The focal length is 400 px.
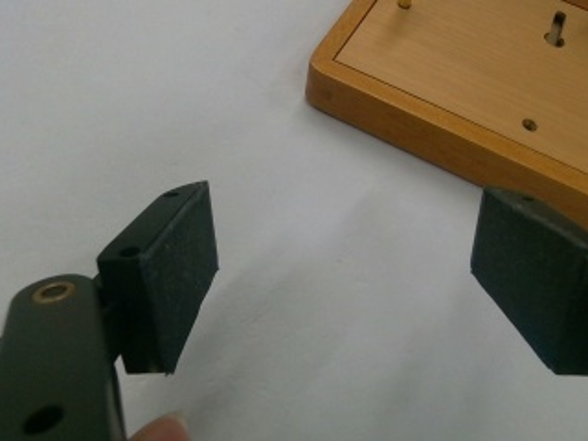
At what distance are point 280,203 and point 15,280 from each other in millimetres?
85

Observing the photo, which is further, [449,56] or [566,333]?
[449,56]

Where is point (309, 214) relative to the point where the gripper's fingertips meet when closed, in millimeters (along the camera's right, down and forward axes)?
(-5, 2, 37)

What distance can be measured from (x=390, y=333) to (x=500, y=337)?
0.038 m

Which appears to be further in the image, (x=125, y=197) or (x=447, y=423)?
(x=125, y=197)

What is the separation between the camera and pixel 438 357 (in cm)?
12.3

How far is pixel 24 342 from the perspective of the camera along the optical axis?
6.3cm

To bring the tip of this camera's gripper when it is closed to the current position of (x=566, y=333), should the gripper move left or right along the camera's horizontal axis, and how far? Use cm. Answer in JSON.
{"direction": "right", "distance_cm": 3.7}

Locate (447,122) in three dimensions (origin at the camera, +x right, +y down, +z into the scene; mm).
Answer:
(56, -36, 141)

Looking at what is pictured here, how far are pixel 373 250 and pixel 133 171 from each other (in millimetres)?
91

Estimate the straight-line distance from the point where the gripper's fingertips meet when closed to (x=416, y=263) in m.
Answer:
0.049

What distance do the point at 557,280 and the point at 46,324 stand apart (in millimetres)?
88

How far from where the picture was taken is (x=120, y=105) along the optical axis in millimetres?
161

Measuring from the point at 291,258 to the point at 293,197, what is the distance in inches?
0.95

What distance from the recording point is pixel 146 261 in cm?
7.3

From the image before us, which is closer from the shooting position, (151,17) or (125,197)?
(125,197)

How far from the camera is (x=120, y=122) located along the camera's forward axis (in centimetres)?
15.7

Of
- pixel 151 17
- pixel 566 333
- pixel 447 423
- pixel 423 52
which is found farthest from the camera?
pixel 151 17

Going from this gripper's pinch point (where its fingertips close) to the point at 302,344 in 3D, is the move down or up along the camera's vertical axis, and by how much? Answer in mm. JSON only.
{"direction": "down", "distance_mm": 43}

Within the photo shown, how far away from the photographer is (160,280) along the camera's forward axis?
78 mm

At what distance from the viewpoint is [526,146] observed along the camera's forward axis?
13.9cm

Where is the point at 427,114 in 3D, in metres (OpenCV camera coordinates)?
(0.049, -0.039, 0.143)

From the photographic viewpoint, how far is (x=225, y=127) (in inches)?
6.30

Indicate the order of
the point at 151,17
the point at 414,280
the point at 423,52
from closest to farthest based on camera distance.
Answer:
1. the point at 414,280
2. the point at 423,52
3. the point at 151,17

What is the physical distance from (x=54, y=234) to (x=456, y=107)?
146 millimetres

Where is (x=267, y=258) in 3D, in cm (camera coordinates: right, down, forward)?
(-0.9, 1.3, 13.5)

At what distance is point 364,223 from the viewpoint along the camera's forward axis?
0.475 feet
